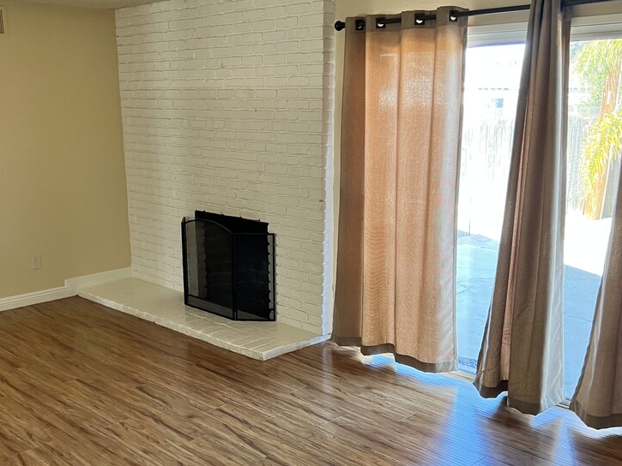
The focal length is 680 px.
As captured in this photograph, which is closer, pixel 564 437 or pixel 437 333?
pixel 564 437

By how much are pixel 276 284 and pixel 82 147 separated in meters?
2.16

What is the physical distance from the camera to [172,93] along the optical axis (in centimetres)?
549

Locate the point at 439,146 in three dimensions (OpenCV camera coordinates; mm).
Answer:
(711, -478, 3855)

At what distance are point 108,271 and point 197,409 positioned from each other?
8.95 ft

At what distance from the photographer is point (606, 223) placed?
3388mm

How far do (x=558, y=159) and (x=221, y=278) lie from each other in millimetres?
2677

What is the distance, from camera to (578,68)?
341 centimetres

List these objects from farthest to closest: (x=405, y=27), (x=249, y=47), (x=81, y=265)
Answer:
(x=81, y=265) > (x=249, y=47) > (x=405, y=27)

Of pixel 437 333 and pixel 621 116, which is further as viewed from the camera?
pixel 437 333

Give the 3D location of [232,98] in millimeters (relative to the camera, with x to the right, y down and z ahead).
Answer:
(-575, -967, 5019)

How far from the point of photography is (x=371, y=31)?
408cm

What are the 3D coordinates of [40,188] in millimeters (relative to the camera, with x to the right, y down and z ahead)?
(-2184, -361, 5495)

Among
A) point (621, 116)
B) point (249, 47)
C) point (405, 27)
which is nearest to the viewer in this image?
point (621, 116)

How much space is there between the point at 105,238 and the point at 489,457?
3996mm

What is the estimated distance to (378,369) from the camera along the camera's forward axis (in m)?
4.24

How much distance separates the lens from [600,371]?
10.8ft

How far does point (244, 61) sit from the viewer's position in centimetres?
487

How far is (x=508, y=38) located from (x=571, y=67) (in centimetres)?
41

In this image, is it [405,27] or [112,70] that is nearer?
[405,27]

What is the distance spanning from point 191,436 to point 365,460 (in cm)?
89

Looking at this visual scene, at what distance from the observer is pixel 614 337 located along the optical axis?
3.25 metres

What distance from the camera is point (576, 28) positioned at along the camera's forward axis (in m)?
3.34
